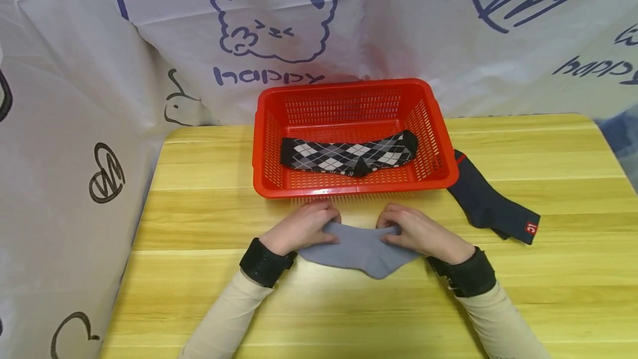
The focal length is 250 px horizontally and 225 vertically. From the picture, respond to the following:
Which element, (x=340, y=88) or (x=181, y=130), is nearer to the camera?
(x=340, y=88)

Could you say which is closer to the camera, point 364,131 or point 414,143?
point 414,143

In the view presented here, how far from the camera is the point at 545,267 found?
44.5 centimetres

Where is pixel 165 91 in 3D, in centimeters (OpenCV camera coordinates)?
(-31.1, -19.6, 50.1)

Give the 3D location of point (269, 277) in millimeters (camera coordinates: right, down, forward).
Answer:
(-78, 165, 380)

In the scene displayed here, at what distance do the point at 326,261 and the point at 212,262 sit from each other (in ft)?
0.711

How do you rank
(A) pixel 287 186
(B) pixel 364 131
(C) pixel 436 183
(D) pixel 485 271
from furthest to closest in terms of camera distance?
(B) pixel 364 131
(A) pixel 287 186
(C) pixel 436 183
(D) pixel 485 271

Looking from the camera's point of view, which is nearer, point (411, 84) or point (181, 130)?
point (411, 84)

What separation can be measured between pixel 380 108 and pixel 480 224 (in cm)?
33.8

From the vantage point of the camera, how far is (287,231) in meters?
0.395

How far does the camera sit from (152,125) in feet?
1.754

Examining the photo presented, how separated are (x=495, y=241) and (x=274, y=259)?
0.412m

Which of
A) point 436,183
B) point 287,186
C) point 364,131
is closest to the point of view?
point 436,183

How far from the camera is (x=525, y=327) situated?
1.136 feet

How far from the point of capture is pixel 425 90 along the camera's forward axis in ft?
1.668

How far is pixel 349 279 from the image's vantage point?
457mm

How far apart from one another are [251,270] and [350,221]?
0.708ft

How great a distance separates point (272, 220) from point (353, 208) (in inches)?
6.59

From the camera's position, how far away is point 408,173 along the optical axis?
53.6 centimetres

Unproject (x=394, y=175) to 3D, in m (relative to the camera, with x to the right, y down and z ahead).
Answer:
(0.157, -0.009, 0.540)

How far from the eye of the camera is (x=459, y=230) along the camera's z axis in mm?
490

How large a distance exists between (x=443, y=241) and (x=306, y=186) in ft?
0.929

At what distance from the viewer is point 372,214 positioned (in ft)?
1.666
